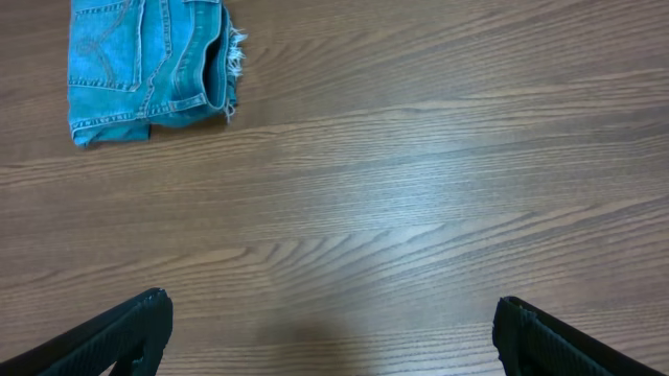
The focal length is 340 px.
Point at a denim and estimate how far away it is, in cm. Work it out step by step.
Position in the image: (154, 53)
Endpoints: (68, 73), (239, 73)
Span in pixels = 239 - 68 = 171 px
Physical span: about 23.4 cm
Distance = focal length * physical span / span in pixels = 340 * 23.4 / 171 = 46.5 cm
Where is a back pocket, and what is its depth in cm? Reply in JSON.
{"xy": [106, 27], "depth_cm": 45.9}
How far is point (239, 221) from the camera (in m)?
0.447
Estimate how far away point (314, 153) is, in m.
0.455
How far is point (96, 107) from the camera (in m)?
0.440
